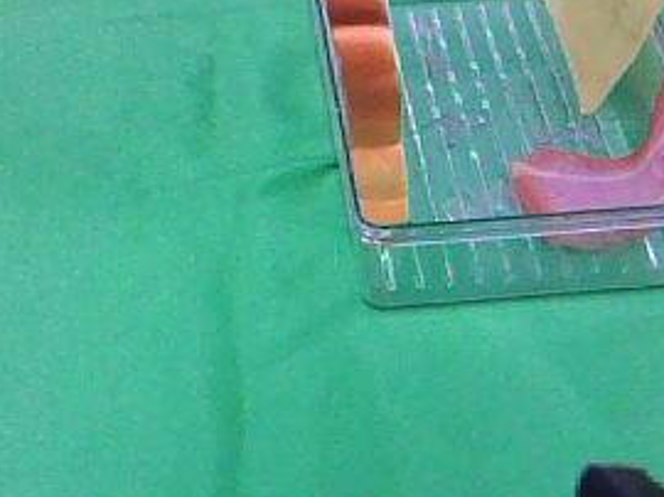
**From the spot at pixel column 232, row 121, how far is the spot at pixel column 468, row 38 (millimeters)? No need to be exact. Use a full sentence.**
The estimated distance from the spot at pixel column 468, row 38 to the spot at pixel column 232, row 121 is 117 millimeters.

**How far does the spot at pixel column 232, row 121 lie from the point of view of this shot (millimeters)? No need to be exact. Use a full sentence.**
The spot at pixel column 232, row 121 lies at roughly 509 millimeters from the camera.

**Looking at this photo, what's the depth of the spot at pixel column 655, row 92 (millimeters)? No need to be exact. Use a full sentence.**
The spot at pixel column 655, row 92 lies at roughly 499 millimeters from the camera.

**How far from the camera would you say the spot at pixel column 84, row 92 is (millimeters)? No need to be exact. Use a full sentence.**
The spot at pixel column 84, row 92 sits 518 millimeters from the camera.

